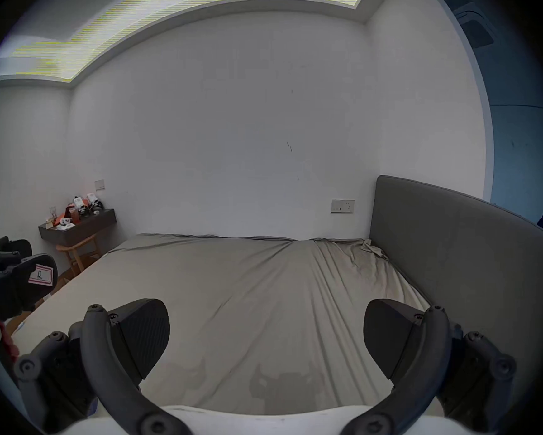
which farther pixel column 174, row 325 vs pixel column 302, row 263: pixel column 302, row 263
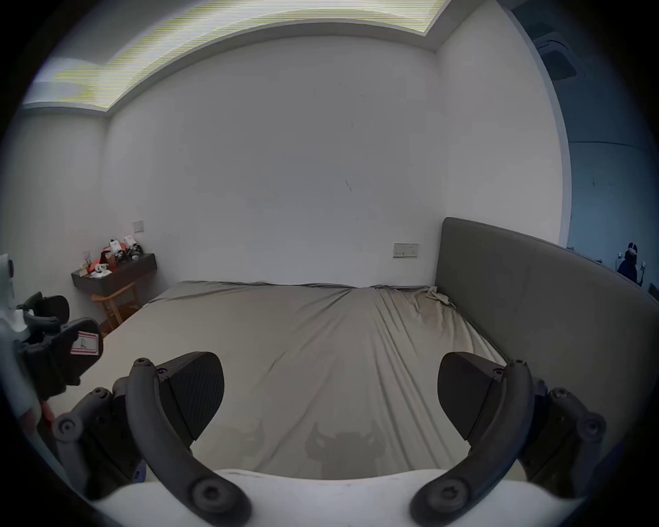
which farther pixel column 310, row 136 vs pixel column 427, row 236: pixel column 427, row 236
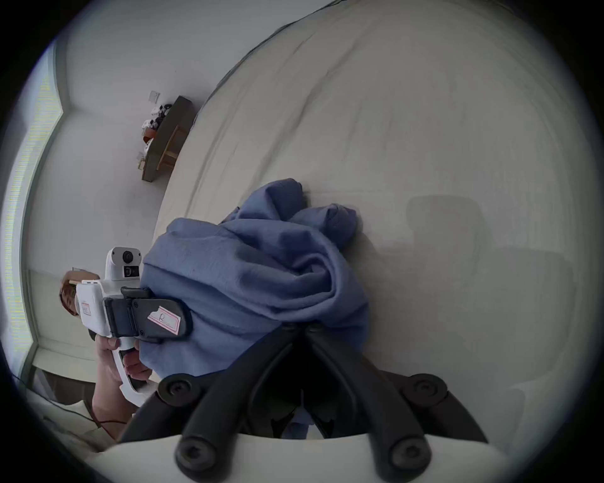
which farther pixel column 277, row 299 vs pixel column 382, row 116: pixel column 382, row 116
